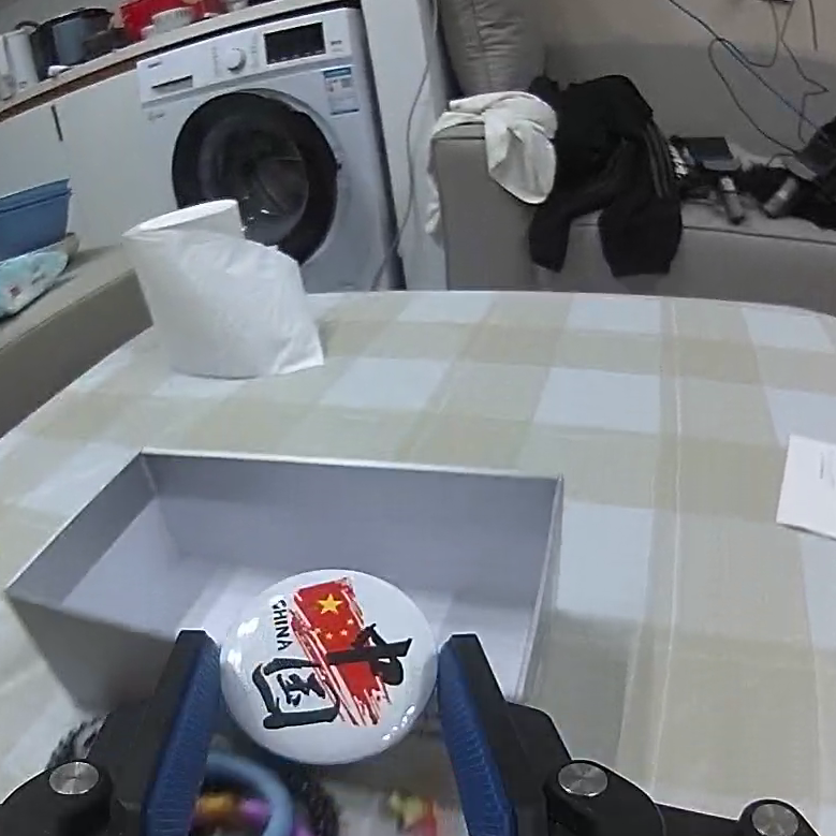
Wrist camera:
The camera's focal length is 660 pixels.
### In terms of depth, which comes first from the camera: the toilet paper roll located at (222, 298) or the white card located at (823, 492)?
The white card.

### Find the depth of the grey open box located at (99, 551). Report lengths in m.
0.266 m.

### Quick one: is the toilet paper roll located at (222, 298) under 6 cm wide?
No.

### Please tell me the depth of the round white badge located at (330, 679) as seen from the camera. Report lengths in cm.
12.1 cm.

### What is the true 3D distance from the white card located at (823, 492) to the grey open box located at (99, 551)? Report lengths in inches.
13.8 in.

